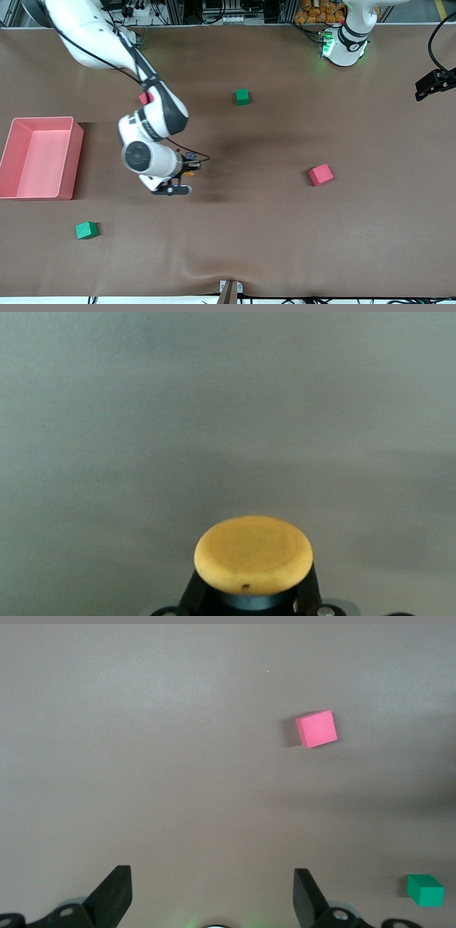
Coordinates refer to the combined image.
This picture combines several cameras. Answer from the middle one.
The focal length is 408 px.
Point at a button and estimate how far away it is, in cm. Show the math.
Pixel: (253, 557)
Opposite edges: (193, 555), (312, 555)
Apparent size = 312 - 193 = 119 px
Actual size ≈ 4.0 cm
Distance from the camera = focal length * actual size / apparent size = 408 * 4.0 / 119 = 13.7 cm
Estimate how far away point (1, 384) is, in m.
0.263
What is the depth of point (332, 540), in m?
0.259
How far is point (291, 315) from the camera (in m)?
0.219
